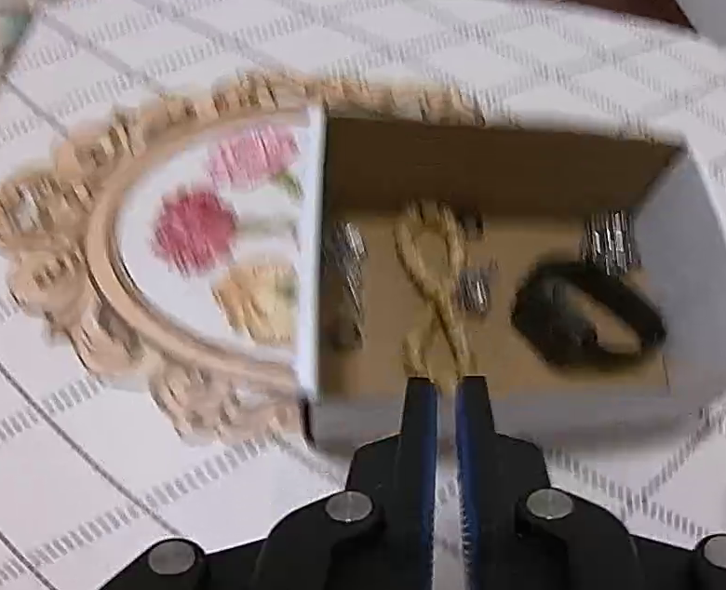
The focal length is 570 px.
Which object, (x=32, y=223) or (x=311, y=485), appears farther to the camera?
(x=32, y=223)

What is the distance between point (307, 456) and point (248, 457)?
2.4cm

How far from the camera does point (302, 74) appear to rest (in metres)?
0.33

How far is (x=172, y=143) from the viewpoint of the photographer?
0.29m

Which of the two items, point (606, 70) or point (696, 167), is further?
point (606, 70)

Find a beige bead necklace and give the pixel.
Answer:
(429, 282)

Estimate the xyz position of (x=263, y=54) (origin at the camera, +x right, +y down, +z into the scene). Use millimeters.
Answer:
(-65, -147, 329)

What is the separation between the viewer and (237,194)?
0.927 feet

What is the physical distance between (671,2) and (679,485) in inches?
51.09

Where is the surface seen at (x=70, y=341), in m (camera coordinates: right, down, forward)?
(-0.136, 0.023, 0.240)

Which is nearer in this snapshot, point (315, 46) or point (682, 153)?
point (682, 153)

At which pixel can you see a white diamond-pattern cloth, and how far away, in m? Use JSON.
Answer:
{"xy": [154, 504], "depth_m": 0.213}

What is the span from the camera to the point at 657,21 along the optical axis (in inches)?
45.34

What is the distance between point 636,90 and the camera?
1.155 feet

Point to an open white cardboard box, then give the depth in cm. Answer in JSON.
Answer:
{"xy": [709, 252], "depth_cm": 22.1}

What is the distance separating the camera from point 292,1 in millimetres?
357

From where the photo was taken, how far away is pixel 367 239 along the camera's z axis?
0.27 metres

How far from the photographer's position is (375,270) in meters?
0.27

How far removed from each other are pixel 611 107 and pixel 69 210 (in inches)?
13.26

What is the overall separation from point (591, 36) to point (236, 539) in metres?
0.40
